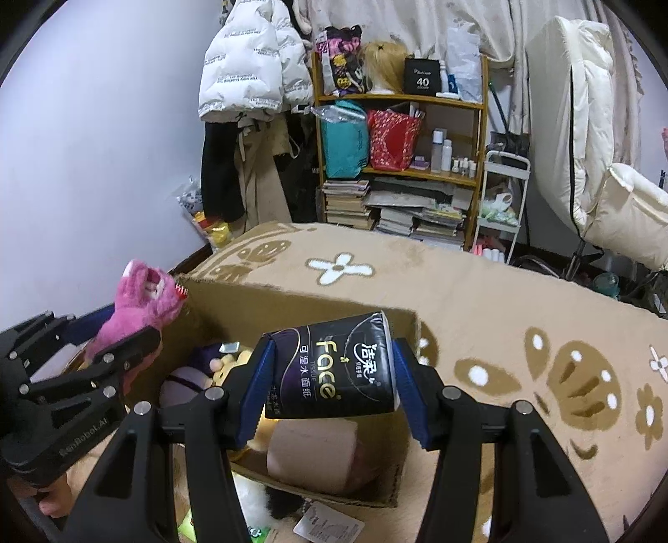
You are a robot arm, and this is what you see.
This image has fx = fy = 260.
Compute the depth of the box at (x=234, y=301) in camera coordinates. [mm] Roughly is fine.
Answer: 239 millimetres, roughly.
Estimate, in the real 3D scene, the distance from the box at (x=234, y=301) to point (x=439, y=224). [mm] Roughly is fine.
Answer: Estimated: 1029 millimetres.
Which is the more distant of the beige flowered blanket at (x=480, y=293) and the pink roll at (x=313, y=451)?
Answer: That would be the beige flowered blanket.
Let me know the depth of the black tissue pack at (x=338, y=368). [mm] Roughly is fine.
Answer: The depth is 108 millimetres.
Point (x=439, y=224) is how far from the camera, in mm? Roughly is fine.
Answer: About 1058 millimetres.
